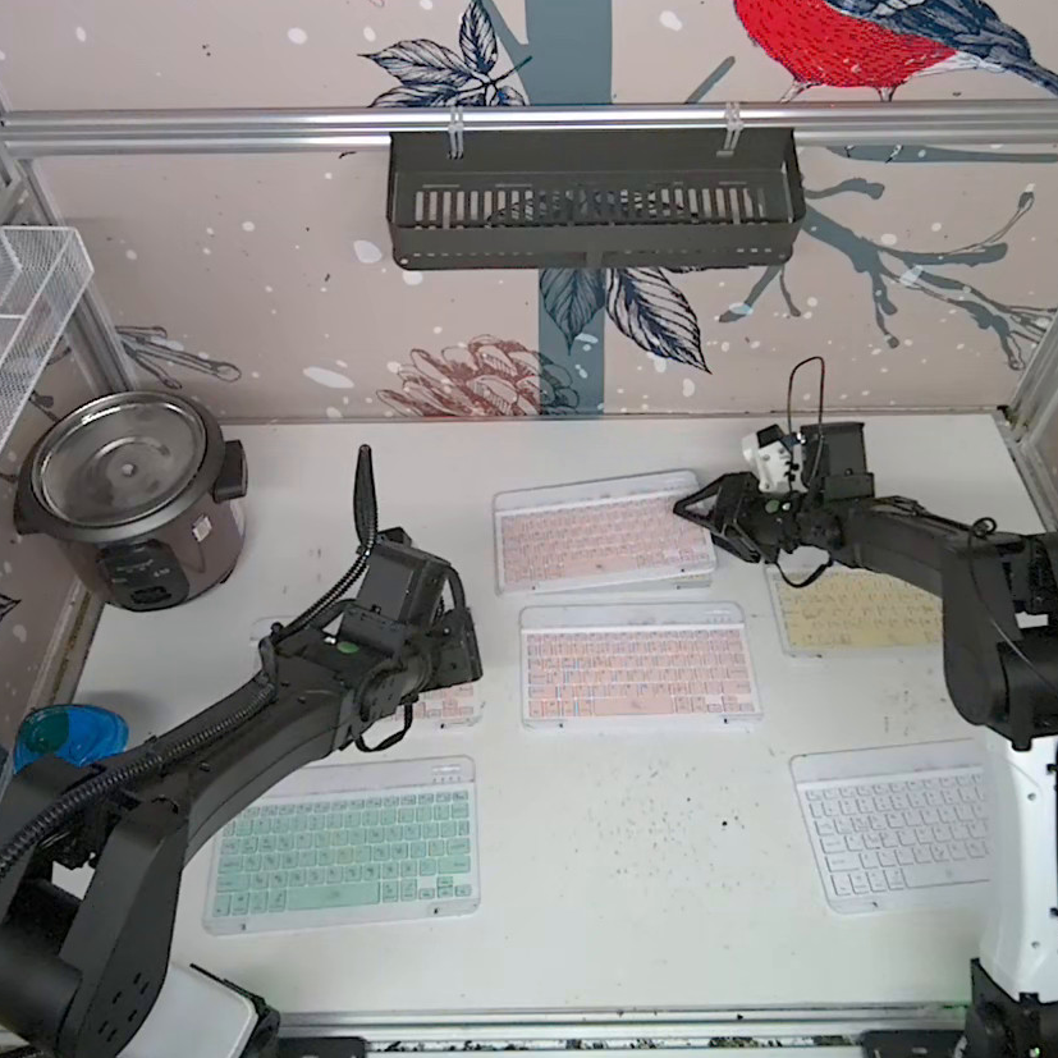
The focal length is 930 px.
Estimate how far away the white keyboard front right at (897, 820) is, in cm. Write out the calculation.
Physical size ≈ 15.1 cm
Endpoints: (883, 741), (911, 900)
Size in the image = sqrt((911 - 883)^2 + (900 - 741)^2) = 161 px
Depth = focal length * physical size / size in the image = 930 * 15.1 / 161 = 87.2 cm
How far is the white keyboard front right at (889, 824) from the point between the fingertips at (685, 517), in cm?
38.3
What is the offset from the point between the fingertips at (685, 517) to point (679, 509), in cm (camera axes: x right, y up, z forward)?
-1.0, 0.9, -2.8
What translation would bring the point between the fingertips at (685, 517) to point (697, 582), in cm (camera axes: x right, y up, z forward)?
1.2, -7.4, -1.4
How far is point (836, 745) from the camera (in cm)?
93.5
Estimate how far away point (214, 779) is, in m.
0.506
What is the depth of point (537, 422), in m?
1.275
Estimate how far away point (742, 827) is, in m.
0.886
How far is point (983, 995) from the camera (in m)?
0.692
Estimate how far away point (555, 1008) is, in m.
0.794
